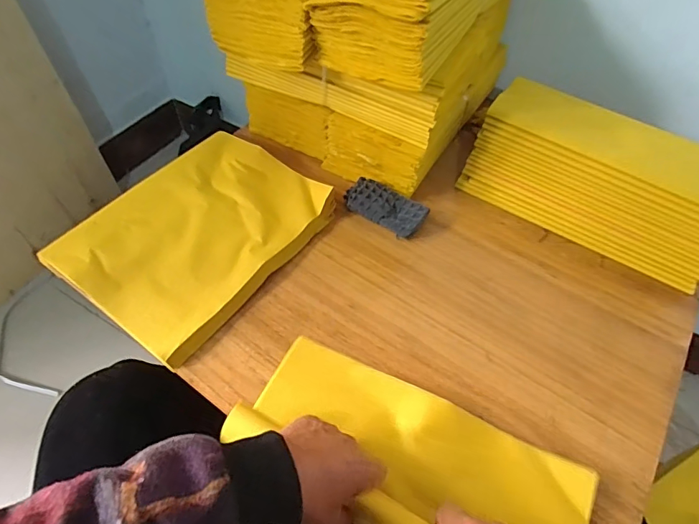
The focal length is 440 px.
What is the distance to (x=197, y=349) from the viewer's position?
472 mm

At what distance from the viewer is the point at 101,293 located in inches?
19.27

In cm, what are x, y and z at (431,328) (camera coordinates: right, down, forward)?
(9.4, 7.6, 50.3)

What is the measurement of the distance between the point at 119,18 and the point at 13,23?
0.312 m

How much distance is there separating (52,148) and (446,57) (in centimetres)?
88.2

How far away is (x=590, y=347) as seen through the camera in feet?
1.639

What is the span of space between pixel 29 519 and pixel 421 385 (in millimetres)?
335

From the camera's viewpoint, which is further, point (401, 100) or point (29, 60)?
point (29, 60)

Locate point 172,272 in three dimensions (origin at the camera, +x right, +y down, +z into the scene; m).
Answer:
(-0.205, 0.012, 0.510)

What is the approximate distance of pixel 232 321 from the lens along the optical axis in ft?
1.622

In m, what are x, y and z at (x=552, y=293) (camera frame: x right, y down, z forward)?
(0.247, 0.038, 0.536)

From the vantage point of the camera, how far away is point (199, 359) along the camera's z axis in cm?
46.7

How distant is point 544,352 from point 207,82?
47.82 inches

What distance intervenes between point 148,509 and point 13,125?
91.2cm

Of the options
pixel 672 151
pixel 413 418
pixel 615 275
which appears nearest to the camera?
pixel 413 418

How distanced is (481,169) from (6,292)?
3.286 feet

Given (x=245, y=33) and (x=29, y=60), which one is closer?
(x=245, y=33)

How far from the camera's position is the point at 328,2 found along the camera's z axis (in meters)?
0.460

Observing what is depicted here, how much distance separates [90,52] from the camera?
1068mm

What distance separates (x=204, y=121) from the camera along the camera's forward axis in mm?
1142

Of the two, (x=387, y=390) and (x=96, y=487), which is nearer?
(x=96, y=487)

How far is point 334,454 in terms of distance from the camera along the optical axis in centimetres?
33.2

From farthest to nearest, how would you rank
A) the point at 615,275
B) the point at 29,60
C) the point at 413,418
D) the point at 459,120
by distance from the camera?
the point at 29,60 > the point at 459,120 > the point at 615,275 > the point at 413,418
